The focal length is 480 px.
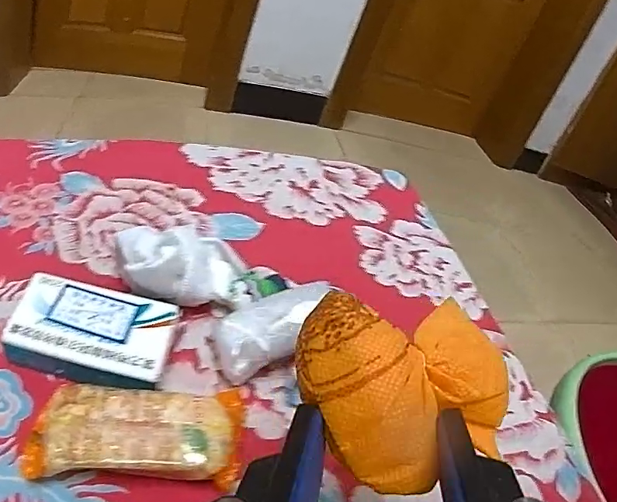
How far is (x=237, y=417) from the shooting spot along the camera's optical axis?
21.2cm

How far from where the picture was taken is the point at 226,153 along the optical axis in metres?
0.419

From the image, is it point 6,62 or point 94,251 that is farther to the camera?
point 6,62

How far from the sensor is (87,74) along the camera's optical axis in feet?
5.654

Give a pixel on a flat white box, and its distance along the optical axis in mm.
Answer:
(92,331), 224 mm

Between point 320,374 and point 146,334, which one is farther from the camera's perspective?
point 146,334

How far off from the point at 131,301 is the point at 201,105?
1.619m

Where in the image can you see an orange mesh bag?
(391, 397)

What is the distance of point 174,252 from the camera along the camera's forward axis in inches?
9.73

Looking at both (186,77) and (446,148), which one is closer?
(186,77)

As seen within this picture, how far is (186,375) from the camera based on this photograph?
242mm

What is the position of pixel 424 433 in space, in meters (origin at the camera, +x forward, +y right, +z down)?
(0.112, 0.029, 0.046)

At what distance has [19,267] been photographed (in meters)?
0.265

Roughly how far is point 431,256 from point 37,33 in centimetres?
194.9

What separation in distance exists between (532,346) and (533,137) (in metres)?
1.271

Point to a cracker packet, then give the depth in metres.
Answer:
(135, 436), 0.187 metres

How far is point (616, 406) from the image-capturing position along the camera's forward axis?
1.323 ft

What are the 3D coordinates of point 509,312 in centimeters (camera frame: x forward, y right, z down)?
(128.7, 58.0, 17.2)

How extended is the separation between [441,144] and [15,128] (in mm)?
1747

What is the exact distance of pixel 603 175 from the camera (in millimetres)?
2214
